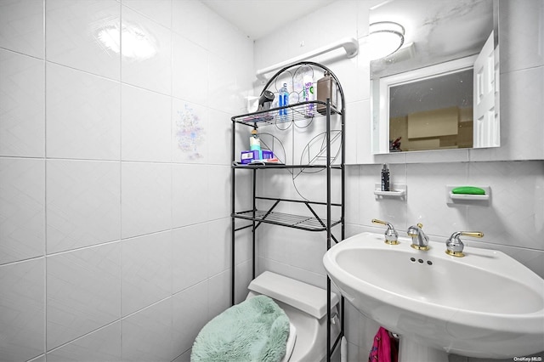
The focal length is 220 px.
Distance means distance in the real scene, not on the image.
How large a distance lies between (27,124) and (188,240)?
0.74 metres

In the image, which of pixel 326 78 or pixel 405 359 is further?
pixel 326 78

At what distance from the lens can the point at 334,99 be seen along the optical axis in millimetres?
1154

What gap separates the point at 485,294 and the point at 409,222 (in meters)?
0.35

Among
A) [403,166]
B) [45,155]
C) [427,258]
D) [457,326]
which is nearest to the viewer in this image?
[457,326]

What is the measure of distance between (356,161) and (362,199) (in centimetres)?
20

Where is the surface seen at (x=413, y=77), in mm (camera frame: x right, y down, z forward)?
(642, -468, 987)

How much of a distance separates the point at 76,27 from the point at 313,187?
122 centimetres

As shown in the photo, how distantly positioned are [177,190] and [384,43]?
1.24 m

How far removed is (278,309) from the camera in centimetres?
110

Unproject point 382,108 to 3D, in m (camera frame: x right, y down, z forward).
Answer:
(0.54, -0.35, 1.06)

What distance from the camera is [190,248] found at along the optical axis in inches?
45.2

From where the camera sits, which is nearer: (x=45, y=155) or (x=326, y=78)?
(x=45, y=155)

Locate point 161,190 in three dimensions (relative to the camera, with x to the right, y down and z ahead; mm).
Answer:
(-518, 46, 1024)

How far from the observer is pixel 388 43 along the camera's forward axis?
1040 mm

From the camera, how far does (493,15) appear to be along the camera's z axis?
2.72ft

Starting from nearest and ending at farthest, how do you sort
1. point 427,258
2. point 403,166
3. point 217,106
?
point 427,258, point 403,166, point 217,106

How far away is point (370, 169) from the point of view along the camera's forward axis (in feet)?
3.67

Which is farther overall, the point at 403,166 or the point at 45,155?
the point at 403,166

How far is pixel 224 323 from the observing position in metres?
1.05

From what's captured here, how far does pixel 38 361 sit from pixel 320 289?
116cm

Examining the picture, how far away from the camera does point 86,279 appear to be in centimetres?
80

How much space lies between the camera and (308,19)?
1290 mm
